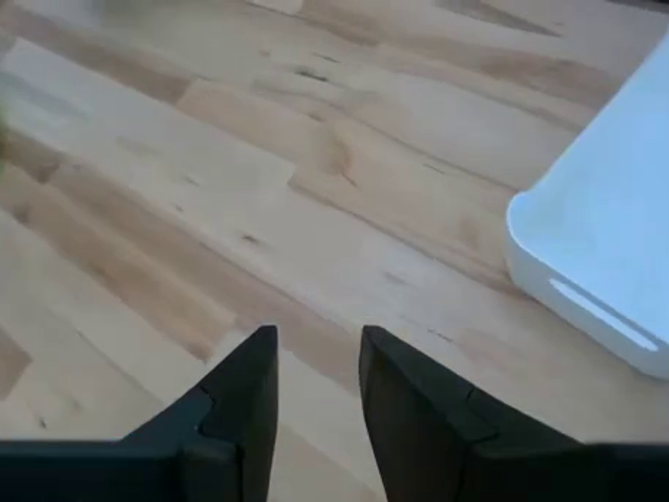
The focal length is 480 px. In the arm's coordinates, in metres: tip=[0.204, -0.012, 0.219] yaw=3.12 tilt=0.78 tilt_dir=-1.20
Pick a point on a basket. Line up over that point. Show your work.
Basket: at (649, 220)
Going straight down, the gripper lands at: (417, 405)
Gap right in the picture ≈ 0.155 m
Gap up in the picture ≈ 0.109 m
Picture right, in the arm's axes = (cos(yaw), sin(yaw)) = (cos(3.12), sin(3.12)) = (-1.000, 0.022)
Picture up, in the arm's axes = (-sin(yaw), cos(yaw)) = (-0.022, -1.000)
Move = gap right · picture right + gap up · picture up = 0.155 · (-1.000, 0.022) + 0.109 · (-0.022, -1.000) = (-0.157, -0.106) m
Target = tip + move = (0.204, -0.012) + (-0.157, -0.106) = (0.047, -0.118) m
Distance to move = √((-0.157)² + (-0.106)²) = 0.189 m
Lined up before moving (within 0.02 m)? 0.189 ≥ 0.02, so no
